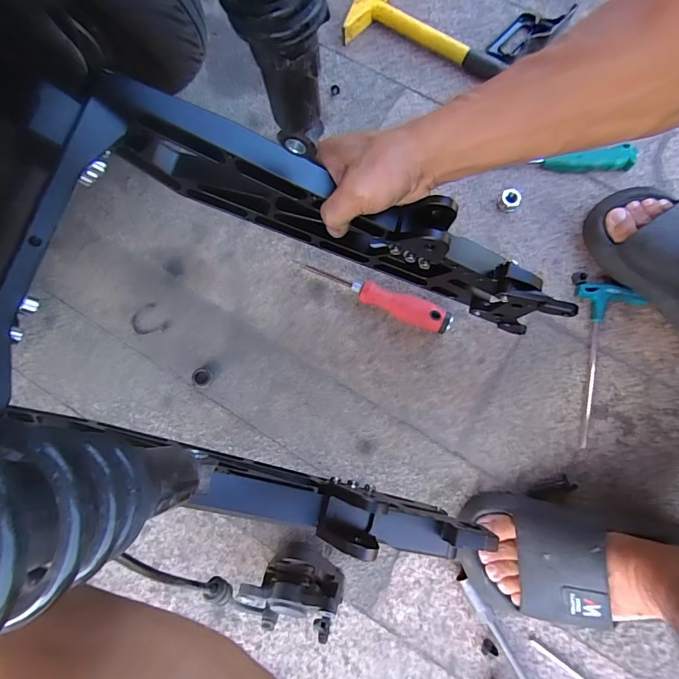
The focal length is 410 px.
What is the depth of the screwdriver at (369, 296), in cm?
50.3
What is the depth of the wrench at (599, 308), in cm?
48.9
